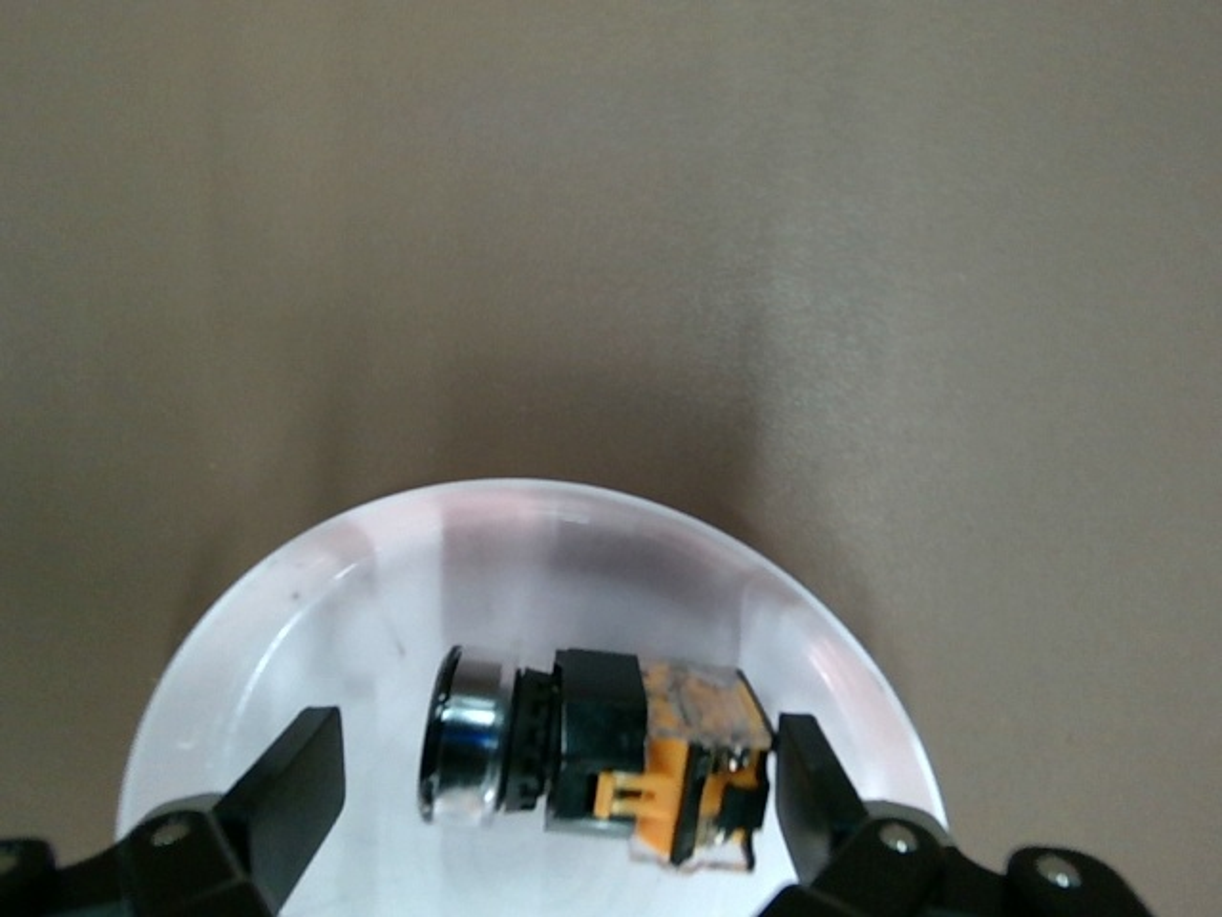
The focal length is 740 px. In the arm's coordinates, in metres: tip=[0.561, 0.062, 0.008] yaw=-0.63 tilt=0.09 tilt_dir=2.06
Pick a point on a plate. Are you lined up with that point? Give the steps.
Plate: at (527, 568)
Spot straight below the gripper: (567, 730)
Gap right in the image ≈ -0.010 m
Gap up in the image ≈ 0.035 m
Image right, in the arm's axes = (cos(yaw), sin(yaw)) = (cos(-0.63), sin(-0.63)) = (0.808, -0.589)
Image up, in the arm's axes = (-sin(yaw), cos(yaw)) = (0.589, 0.808)
Move = gap right × image right + gap up × image up = -0.010 × (0.808, -0.589) + 0.035 × (0.589, 0.808) = (0.013, 0.034) m
New position = tip + move = (0.561, 0.062) + (0.013, 0.034) = (0.574, 0.096) m
Distance to move = √(0.013² + 0.034²) = 0.036 m
Lined up (within 0.02 m)? 0.036 ≥ 0.02, so no
